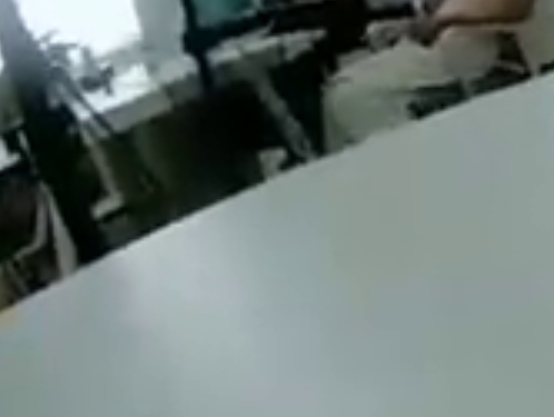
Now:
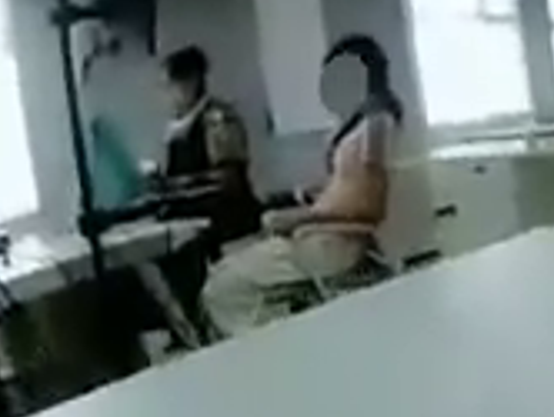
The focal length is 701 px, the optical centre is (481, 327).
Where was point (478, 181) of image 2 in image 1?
out of view
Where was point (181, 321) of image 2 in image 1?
[298, 137]
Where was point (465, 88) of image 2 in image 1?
out of view
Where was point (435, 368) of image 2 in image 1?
out of view
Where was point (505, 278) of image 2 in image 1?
out of view
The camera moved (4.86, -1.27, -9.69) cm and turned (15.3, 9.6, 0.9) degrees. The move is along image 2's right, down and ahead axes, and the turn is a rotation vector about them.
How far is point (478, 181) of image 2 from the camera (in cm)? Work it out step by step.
Match in image 1: out of view, so can't triangulate
Estimated depth ~ 330.4 cm
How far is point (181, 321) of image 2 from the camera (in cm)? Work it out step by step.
Match in image 1: (298, 137)
Lens distortion: too large to triangulate
Estimated depth ~ 211.5 cm
